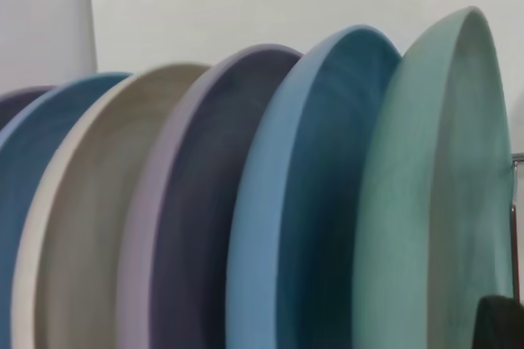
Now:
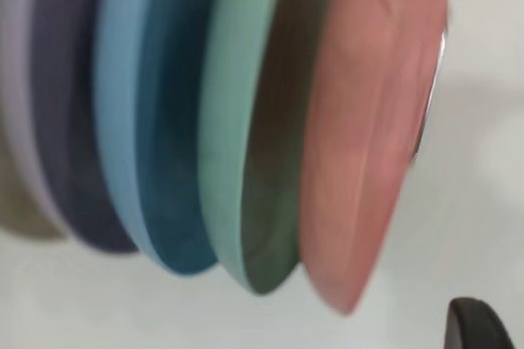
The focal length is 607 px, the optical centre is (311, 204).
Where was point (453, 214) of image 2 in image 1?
out of view
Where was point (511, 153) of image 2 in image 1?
out of view
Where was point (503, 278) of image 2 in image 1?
out of view
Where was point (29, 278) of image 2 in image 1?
out of view
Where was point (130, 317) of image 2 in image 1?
out of view
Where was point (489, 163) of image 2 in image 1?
out of view
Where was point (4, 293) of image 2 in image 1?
out of view
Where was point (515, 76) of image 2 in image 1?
out of view
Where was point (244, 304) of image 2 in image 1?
out of view
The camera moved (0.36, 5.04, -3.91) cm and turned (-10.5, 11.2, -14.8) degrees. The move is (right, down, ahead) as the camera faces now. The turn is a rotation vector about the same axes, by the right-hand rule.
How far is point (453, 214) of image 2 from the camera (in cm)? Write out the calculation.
Match in image 1: out of view, so can't triangulate
Depth by eye: about 38.7 cm
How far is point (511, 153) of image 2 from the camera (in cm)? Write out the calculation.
Match in image 1: out of view, so can't triangulate
Depth by eye: about 37.3 cm
